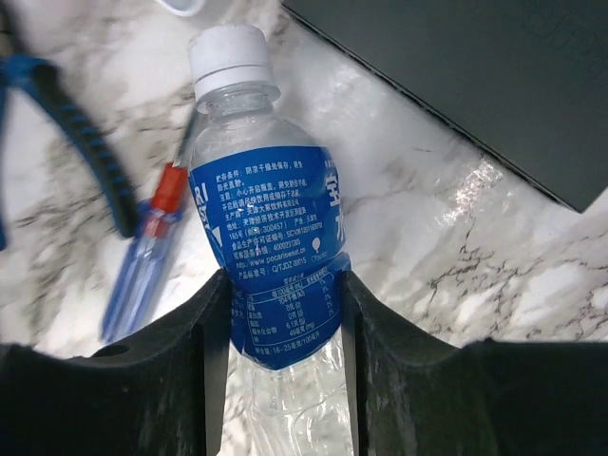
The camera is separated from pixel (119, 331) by 0.226 m.
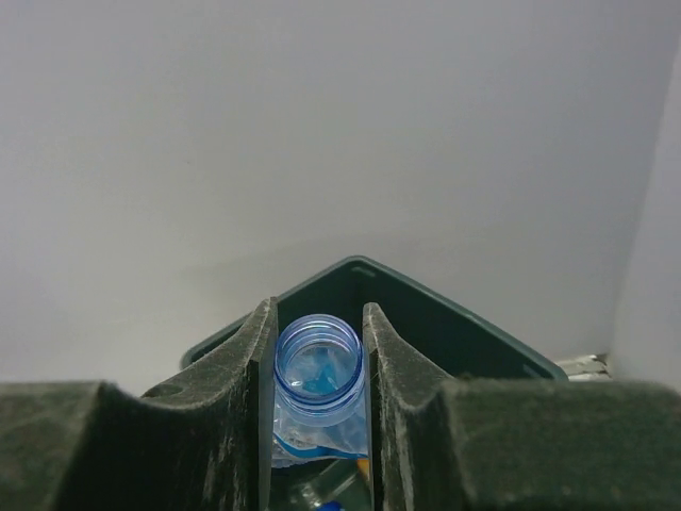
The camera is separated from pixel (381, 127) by 0.544 m.
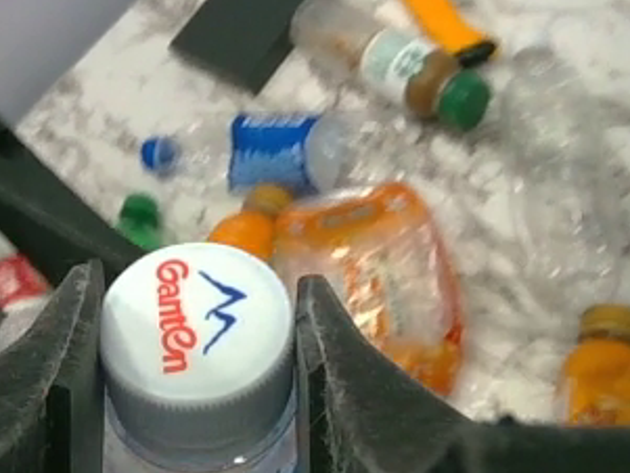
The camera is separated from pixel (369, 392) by 0.091 m.
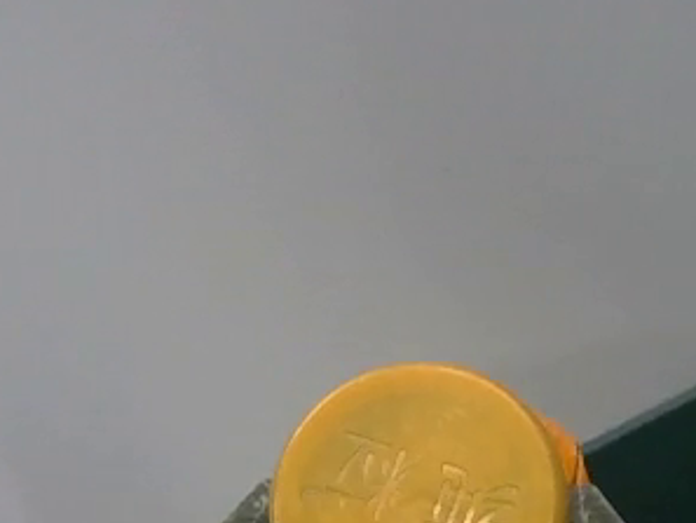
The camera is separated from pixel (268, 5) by 0.646 m.
